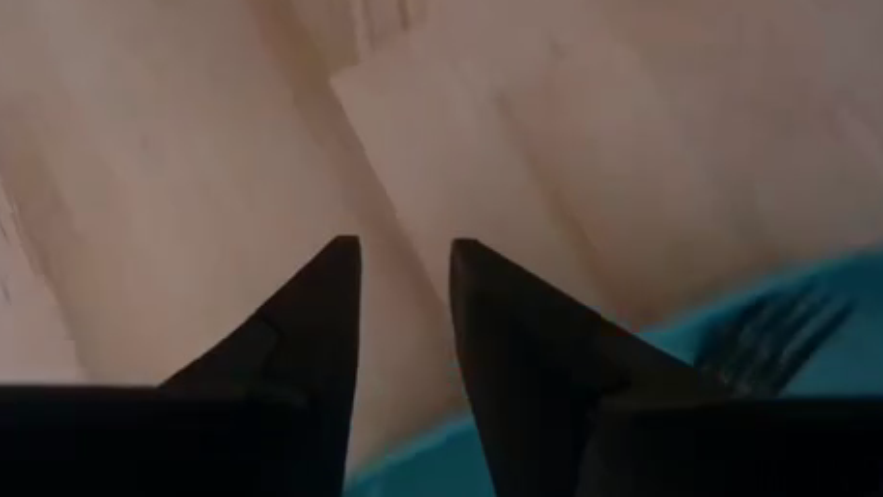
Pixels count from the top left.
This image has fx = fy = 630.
**Which side of the frame must the fork near <781, 333> be shifted toward so it is in line with the gripper?**
Left

**If you had to move the teal tray near <880, 349> by hand to line it up with the gripper, which sideways direction in the image would you move it?**
Left

**Based on this camera view, which vertical direction (down or up) increases the gripper's clearance from the fork near <781, 333>?**
Up

